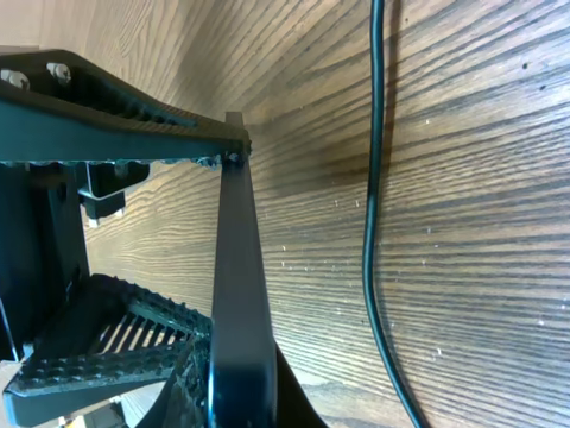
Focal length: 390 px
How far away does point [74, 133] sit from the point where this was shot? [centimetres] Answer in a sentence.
That's 8.7 centimeters.
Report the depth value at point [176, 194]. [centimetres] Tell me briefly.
Somewhere near 33.8 centimeters.
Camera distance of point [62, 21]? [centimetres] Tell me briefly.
Roughly 53.9 centimeters from the viewpoint.
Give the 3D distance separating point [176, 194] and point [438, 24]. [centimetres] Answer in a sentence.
It comes to 25.5 centimeters.
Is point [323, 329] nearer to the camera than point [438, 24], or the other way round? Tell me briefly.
Closer: point [438, 24]
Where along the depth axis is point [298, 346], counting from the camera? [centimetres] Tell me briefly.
About 24.0 centimeters from the camera.
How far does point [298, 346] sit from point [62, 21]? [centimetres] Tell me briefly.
Around 58.4 centimeters.
